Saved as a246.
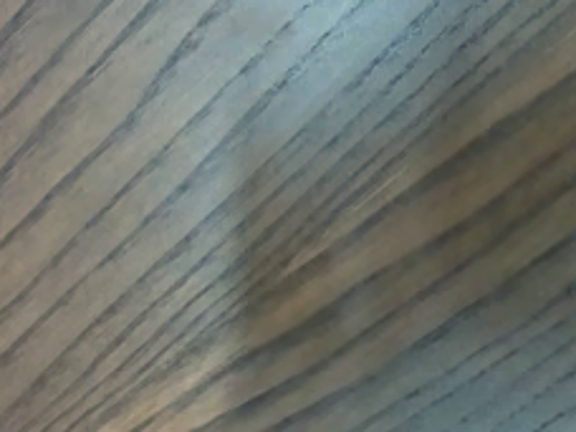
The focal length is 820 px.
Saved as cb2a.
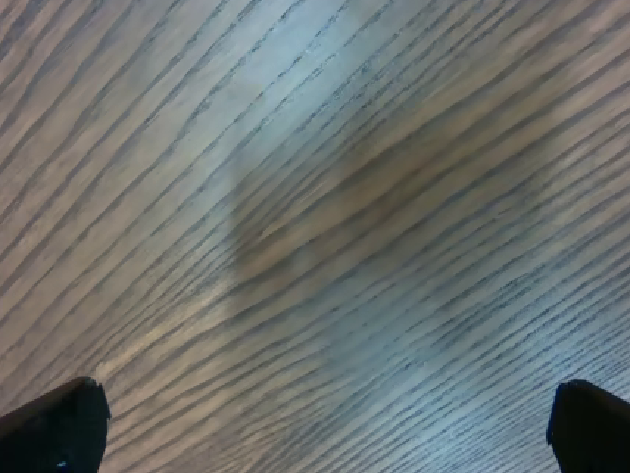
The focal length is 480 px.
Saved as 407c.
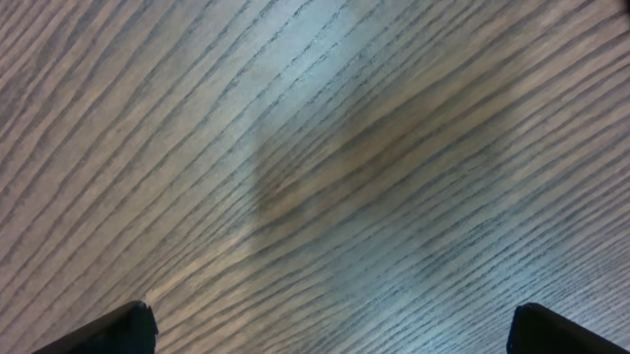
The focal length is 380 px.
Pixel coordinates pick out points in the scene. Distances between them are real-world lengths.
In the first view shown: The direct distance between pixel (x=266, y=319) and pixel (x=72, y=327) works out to 0.046 m.
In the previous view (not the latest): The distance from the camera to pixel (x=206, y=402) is 0.204 m.
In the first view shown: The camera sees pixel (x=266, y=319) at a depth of 0.186 m.
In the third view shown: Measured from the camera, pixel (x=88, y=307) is 0.212 m away.
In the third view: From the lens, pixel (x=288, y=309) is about 0.197 m away.
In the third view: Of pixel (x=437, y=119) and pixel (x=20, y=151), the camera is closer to pixel (x=437, y=119).
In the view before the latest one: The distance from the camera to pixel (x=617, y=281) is 0.171 m.
